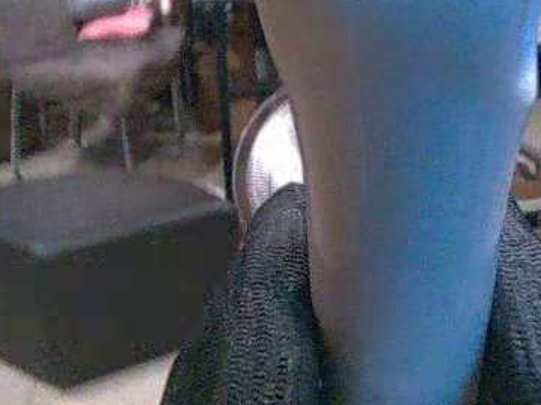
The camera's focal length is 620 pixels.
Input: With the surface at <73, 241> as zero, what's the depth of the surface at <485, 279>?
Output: -95.3 cm
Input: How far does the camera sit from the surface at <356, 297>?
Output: 6.1 cm
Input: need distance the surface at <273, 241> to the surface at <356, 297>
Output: 1.5 cm
